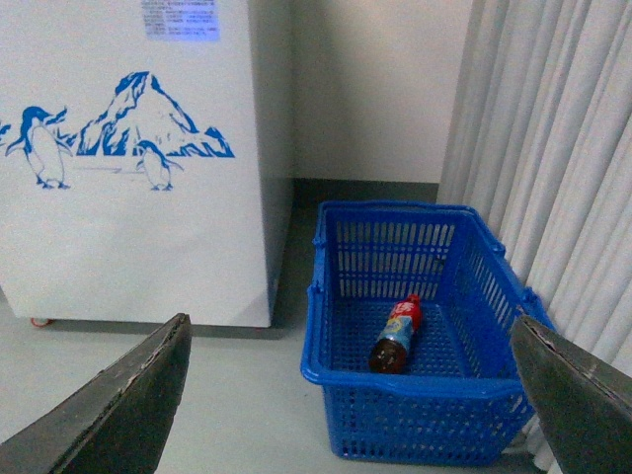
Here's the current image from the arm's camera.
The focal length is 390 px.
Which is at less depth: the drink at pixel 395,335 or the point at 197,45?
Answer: The point at 197,45
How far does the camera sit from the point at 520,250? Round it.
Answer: Approximately 0.62 m
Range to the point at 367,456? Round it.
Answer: Approximately 0.61 m
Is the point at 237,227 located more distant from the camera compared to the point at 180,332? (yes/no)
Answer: Yes
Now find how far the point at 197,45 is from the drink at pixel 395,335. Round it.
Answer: Approximately 0.58 m
